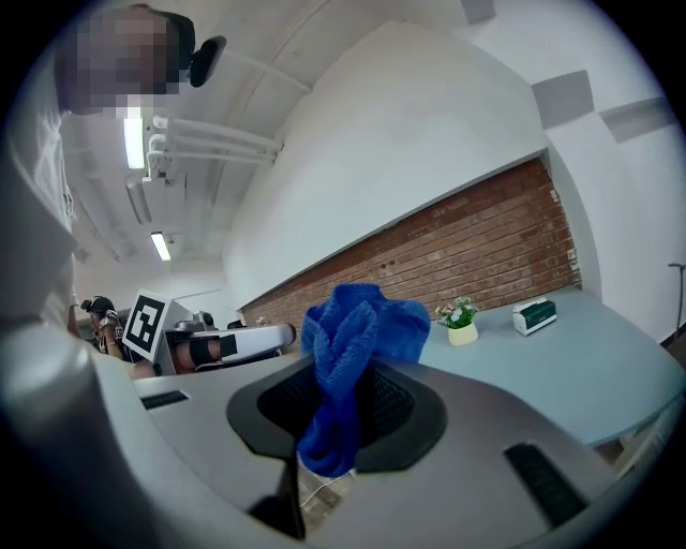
Which is nearer to us in this shot, point [323, 169] or point [208, 209]?
point [323, 169]
Who is nearer to the camera, point [263, 146] or point [256, 350]?
point [256, 350]
Depth reading at the flower pot? Answer in meters. It may not be in the frame, in which case answer N/A.
0.56
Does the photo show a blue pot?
no
